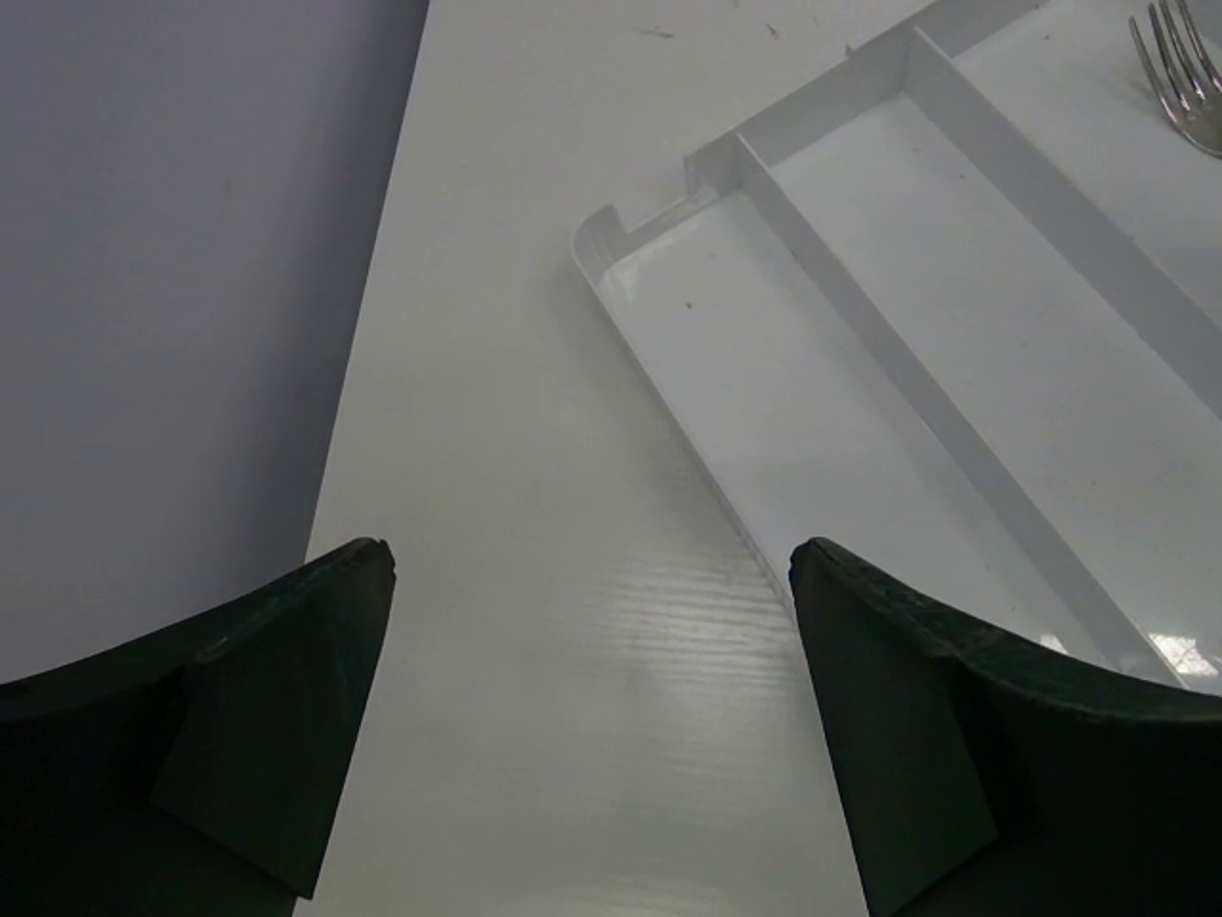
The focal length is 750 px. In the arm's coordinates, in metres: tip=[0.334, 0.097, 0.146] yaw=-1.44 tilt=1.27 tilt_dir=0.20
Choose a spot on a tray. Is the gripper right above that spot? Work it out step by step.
Tray: pixel (919, 316)
Spot straight below the gripper: (681, 640)
Offset right in the image ≈ 0.096 m
Offset up in the image ≈ 0.116 m
Image right, in the arm's axes = (cos(yaw), sin(yaw)) = (cos(-1.44), sin(-1.44)) = (0.130, -0.991)
Image up, in the arm's axes = (-sin(yaw), cos(yaw)) = (0.991, 0.130)
Move = offset right × image right + offset up × image up = 0.096 × (0.130, -0.991) + 0.116 × (0.991, 0.130) = (0.127, -0.080) m
New position = tip + move = (0.334, 0.097) + (0.127, -0.080) = (0.461, 0.017) m
Distance to move = √(0.127² + (-0.080)²) = 0.150 m
Lined up (within 0.02 m)? 0.150 ≥ 0.02, so no
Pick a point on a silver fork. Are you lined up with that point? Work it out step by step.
Silver fork: pixel (1194, 96)
Spot straight below the gripper: (681, 640)
Offset right in the image ≈ 0.202 m
Offset up in the image ≈ 0.189 m
Image right, in the arm's axes = (cos(yaw), sin(yaw)) = (cos(-1.44), sin(-1.44)) = (0.130, -0.991)
Image up, in the arm's axes = (-sin(yaw), cos(yaw)) = (0.991, 0.130)
Move = offset right × image right + offset up × image up = 0.202 × (0.130, -0.991) + 0.189 × (0.991, 0.130) = (0.214, -0.176) m
New position = tip + move = (0.334, 0.097) + (0.214, -0.176) = (0.548, -0.079) m
Distance to move = √(0.214² + (-0.176)²) = 0.277 m
Lined up (within 0.02 m)? 0.277 ≥ 0.02, so no
